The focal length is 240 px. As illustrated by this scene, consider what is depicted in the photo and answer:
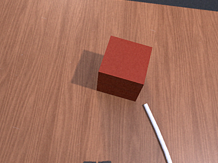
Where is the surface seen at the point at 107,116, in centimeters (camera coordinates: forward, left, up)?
(32.2, 0.1, -4.6)

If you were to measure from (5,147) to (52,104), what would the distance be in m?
0.074

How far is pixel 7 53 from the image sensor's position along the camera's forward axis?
1.151ft

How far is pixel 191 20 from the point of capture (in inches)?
16.12

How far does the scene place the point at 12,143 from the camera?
298 mm

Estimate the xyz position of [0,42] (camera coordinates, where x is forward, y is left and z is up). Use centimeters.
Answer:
(35.8, 15.7, 5.8)

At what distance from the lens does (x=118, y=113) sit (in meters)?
0.325

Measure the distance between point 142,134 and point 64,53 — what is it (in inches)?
6.32

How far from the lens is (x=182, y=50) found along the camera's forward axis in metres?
0.379

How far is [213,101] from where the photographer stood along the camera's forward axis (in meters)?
0.344

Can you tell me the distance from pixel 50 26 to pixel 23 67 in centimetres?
8.0

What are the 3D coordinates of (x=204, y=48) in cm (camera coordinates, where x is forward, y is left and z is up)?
(38.5, -15.4, 5.3)

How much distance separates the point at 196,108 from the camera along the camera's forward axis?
33.8cm

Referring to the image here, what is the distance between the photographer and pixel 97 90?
0.337m

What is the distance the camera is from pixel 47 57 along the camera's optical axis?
35.3 centimetres
